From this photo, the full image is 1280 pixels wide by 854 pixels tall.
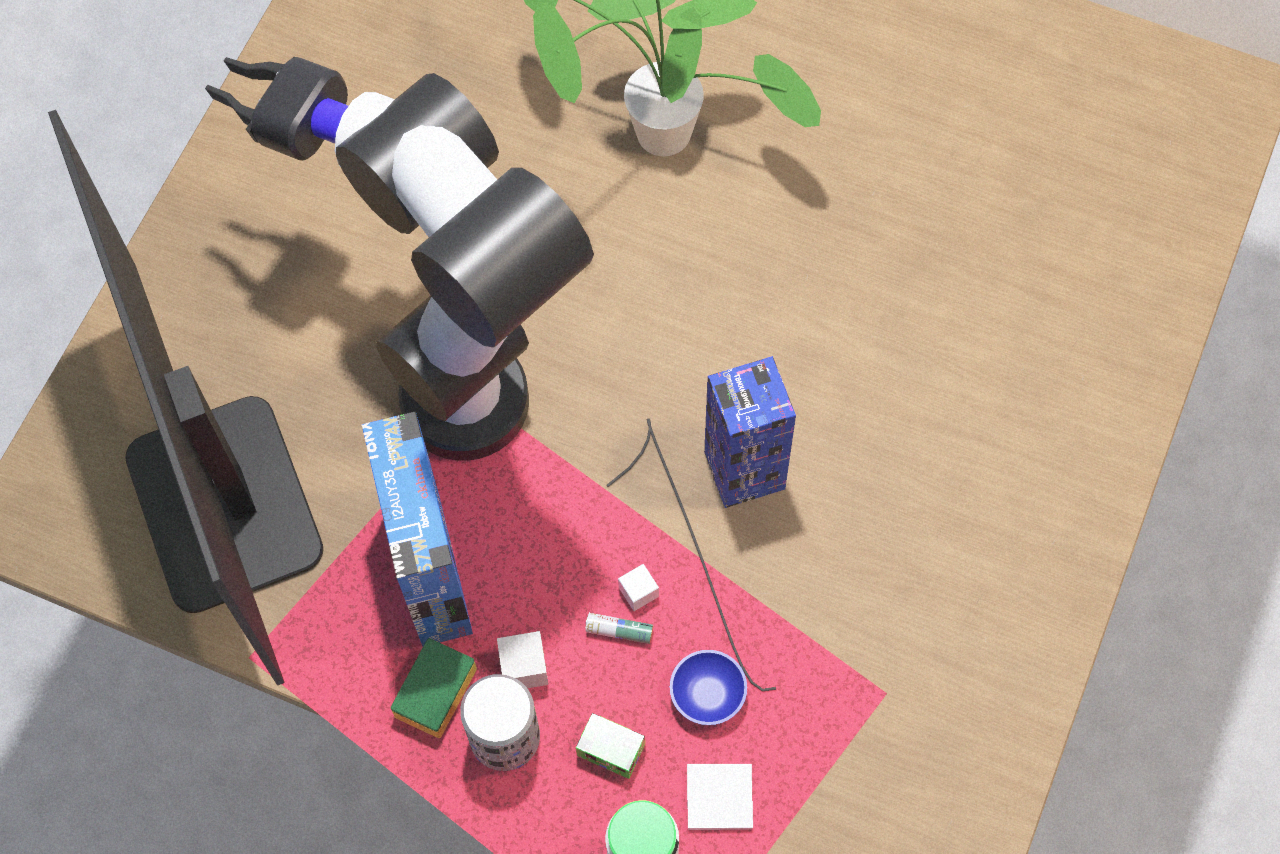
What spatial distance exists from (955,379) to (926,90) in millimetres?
381

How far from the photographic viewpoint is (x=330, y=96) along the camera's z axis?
80.72 inches

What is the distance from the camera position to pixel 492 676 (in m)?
2.04

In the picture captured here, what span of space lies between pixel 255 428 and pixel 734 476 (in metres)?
0.54

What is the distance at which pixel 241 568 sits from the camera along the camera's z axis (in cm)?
204.7

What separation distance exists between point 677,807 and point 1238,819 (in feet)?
3.81

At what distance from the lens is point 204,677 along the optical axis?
3003mm

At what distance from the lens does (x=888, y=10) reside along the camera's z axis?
2.48 m

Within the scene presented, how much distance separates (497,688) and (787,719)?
12.42 inches

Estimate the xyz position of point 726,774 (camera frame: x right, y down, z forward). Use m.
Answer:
(0.089, 0.359, 2.096)

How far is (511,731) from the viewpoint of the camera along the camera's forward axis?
2014mm

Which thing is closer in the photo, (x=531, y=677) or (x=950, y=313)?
(x=531, y=677)

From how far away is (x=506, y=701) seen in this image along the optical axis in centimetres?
202.6

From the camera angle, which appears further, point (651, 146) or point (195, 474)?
point (651, 146)

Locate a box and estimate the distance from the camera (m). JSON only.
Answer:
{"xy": [416, 528], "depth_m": 1.976}

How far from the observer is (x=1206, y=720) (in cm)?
295.9

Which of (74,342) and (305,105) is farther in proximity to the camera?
(74,342)

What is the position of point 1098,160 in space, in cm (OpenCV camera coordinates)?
(54.0, -31.4, 239.0)
